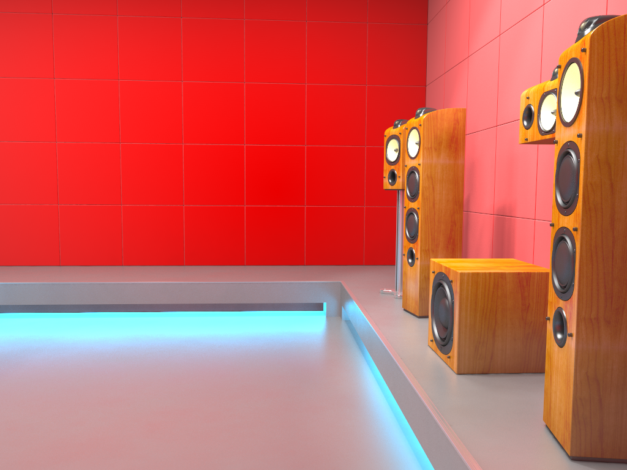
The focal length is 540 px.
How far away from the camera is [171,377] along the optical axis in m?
2.56

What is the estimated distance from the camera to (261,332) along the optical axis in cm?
337

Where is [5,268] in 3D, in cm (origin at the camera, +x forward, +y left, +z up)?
(428, 243, -26)

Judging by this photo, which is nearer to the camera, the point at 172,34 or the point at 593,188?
the point at 593,188

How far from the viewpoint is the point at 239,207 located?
4.49 metres

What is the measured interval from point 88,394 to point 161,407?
0.38 metres

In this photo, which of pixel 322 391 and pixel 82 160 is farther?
pixel 82 160

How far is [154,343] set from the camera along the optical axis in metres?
3.12

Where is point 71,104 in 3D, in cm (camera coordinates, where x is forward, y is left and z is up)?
(433, 193, 104)

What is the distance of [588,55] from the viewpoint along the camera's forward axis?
1.21 meters

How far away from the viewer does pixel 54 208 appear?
4391 millimetres

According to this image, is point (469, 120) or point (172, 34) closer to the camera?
point (469, 120)

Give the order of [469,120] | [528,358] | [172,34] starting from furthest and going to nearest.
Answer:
1. [172,34]
2. [469,120]
3. [528,358]

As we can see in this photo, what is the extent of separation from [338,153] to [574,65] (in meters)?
3.25

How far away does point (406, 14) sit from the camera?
4.45 meters

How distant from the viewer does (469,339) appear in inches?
73.8

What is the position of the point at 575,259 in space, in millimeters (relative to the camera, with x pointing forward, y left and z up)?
(1263, -610, -56)

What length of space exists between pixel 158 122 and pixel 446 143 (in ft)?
8.57

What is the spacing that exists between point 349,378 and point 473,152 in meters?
1.70

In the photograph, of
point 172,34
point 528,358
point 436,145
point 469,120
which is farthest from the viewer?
point 172,34

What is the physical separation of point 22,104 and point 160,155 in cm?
114

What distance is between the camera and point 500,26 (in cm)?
301

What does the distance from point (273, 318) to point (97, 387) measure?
4.89 ft
